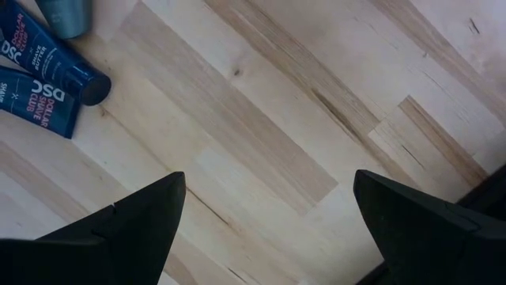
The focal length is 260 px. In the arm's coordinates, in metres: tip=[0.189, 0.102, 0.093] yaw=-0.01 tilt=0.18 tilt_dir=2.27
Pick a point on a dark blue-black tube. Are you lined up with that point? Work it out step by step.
Dark blue-black tube: at (32, 100)
Going straight down, the gripper lands at: (280, 137)
Offset right in the picture ≈ -0.197 m
Offset up in the picture ≈ 0.030 m
Picture right, in the arm's axes = (cos(yaw), sin(yaw)) = (cos(-0.01), sin(-0.01)) = (1.000, -0.010)
Picture up, in the arm's axes = (-sin(yaw), cos(yaw)) = (0.010, 1.000)
Move = offset right × picture right + offset up × picture up = -0.197 × (1.000, -0.010) + 0.030 × (0.010, 1.000) = (-0.197, 0.032) m
New position = tip + move = (0.189, 0.102) + (-0.197, 0.032) = (-0.008, 0.134) m
Distance to move = √((-0.197)² + 0.032²) = 0.200 m
Lined up (within 0.02 m)? 0.200 ≥ 0.02, so no
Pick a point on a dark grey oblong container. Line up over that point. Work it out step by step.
Dark grey oblong container: at (67, 14)
Going straight down, the gripper lands at: (280, 137)
Offset right in the picture ≈ -0.152 m
Offset up in the picture ≈ 0.091 m
Picture right, in the arm's axes = (cos(yaw), sin(yaw)) = (cos(-0.01), sin(-0.01)) = (1.000, -0.010)
Picture up, in the arm's axes = (-sin(yaw), cos(yaw)) = (0.010, 1.000)
Move = offset right × picture right + offset up × picture up = -0.152 × (1.000, -0.010) + 0.091 × (0.010, 1.000) = (-0.151, 0.093) m
New position = tip + move = (0.189, 0.102) + (-0.151, 0.093) = (0.038, 0.195) m
Distance to move = √((-0.151)² + 0.093²) = 0.177 m
Already lined up (within 0.02 m)? 0.177 ≥ 0.02, so no
